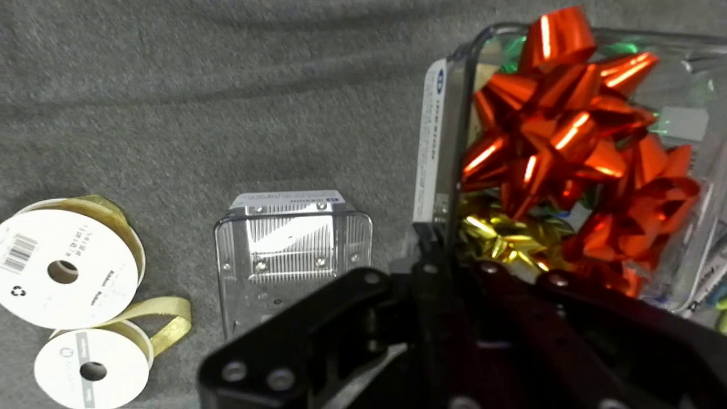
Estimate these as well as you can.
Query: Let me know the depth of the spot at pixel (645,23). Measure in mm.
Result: approximately 330 millimetres
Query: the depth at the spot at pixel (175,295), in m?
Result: approximately 0.348 metres
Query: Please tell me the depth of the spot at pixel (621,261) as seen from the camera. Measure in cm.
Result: approximately 14.4 centimetres
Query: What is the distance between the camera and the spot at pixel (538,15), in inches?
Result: approximately 12.2 inches
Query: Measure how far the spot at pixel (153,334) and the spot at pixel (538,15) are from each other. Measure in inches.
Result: approximately 15.8 inches
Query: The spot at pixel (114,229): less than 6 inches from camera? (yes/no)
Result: no
